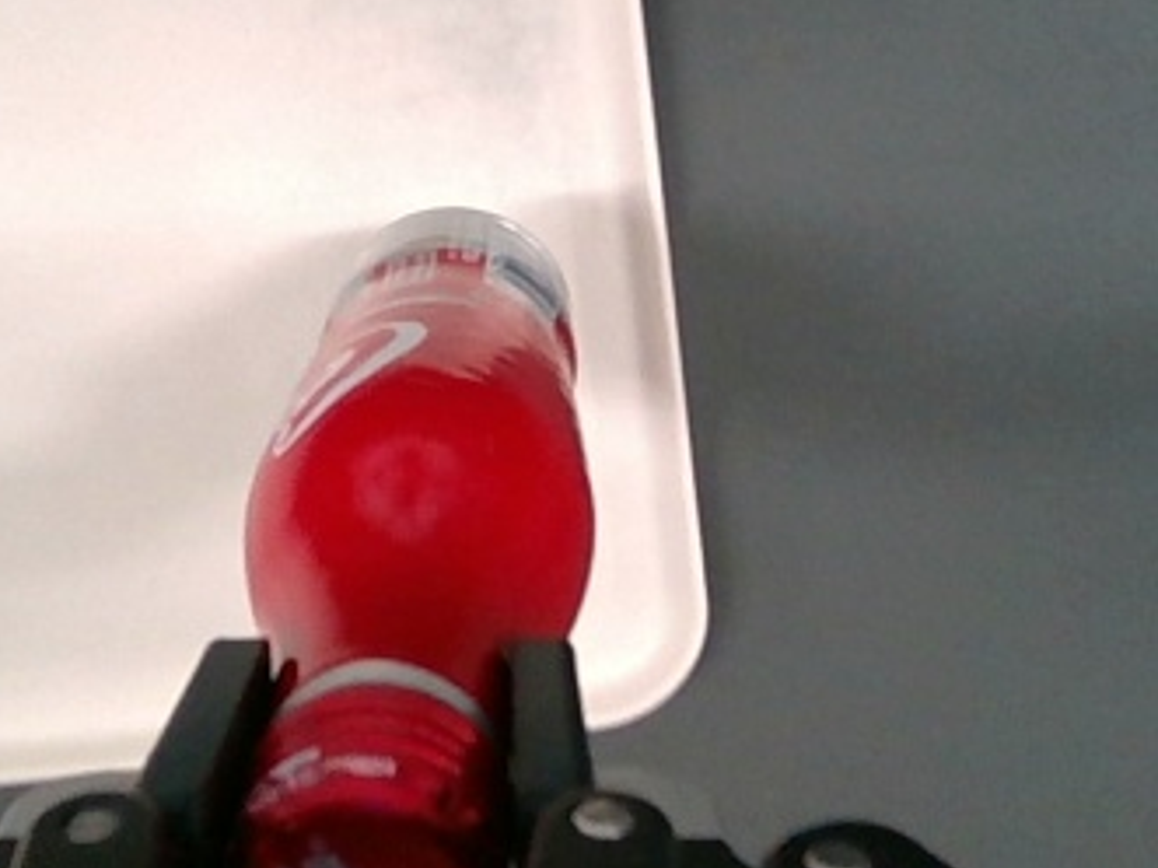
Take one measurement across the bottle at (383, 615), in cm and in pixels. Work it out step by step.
True size ~ 4.0 cm
Edges: (254, 611), (572, 623)
Apparent size = sqrt((572 - 254)**2 + (623 - 611)**2) = 318 px
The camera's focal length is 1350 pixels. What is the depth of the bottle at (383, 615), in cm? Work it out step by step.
Distance from the camera = focal length * true size / apparent size = 1350 * 4.0 / 318 = 17.0 cm
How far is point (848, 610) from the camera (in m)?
0.37
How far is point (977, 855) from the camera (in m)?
0.39
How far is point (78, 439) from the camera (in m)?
0.37
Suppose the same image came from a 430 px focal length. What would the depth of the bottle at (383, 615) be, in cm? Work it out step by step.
Distance from the camera = focal length * true size / apparent size = 430 * 4.0 / 318 = 5.4 cm
